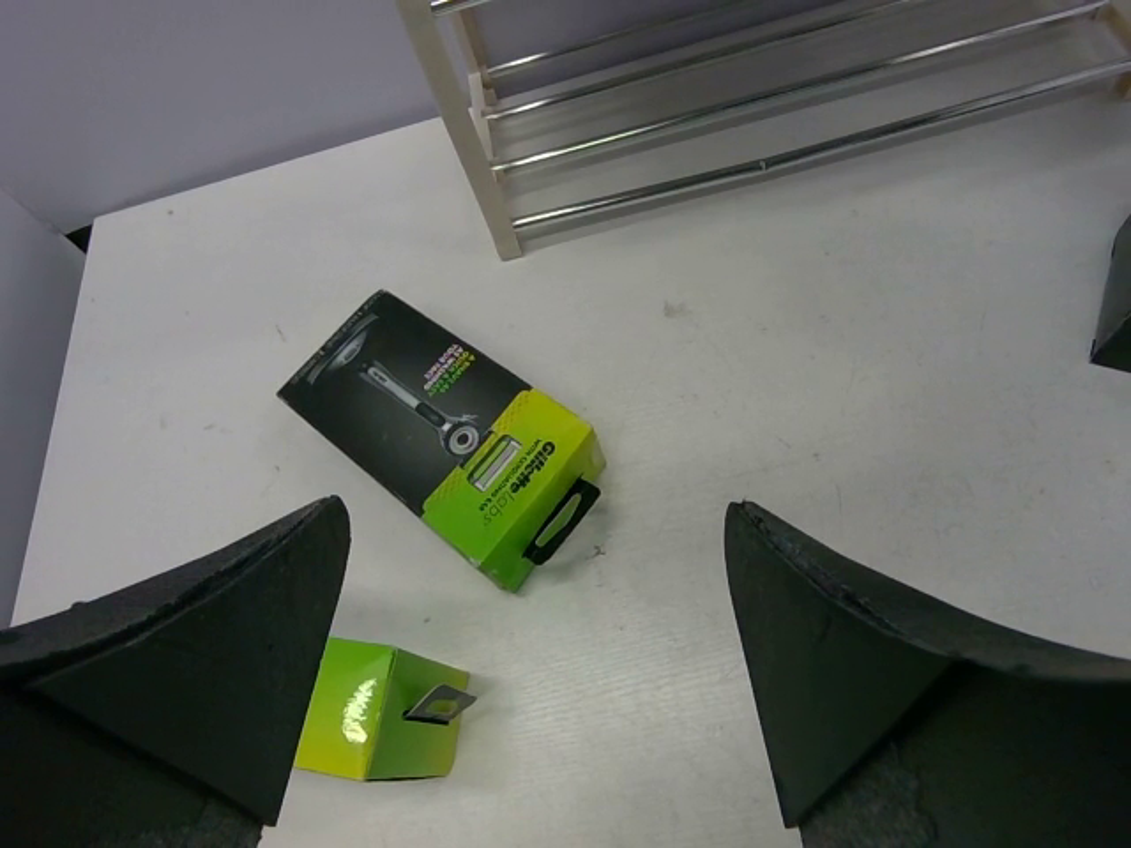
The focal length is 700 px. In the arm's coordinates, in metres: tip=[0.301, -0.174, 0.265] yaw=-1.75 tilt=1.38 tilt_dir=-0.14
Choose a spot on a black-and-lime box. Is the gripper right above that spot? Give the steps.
Black-and-lime box: at (481, 451)
Going straight down, the gripper lands at: (643, 683)
Gap right in the image ~ -0.079 m
Gap up in the image ~ 0.116 m
Image right, in the arm's axes = (cos(yaw), sin(yaw)) = (cos(-1.75), sin(-1.75)) = (-0.178, -0.984)
Image up, in the arm's axes = (-sin(yaw), cos(yaw)) = (0.984, -0.178)
Move = gap right * image right + gap up * image up = -0.079 * (-0.178, -0.984) + 0.116 * (0.984, -0.178) = (0.128, 0.057) m
New position = tip + move = (0.301, -0.174) + (0.128, 0.057) = (0.429, -0.117) m
Distance to move = sqrt(0.128**2 + 0.057**2) = 0.140 m
Lined up (within 0.02 m)? 0.140 >= 0.02, so no
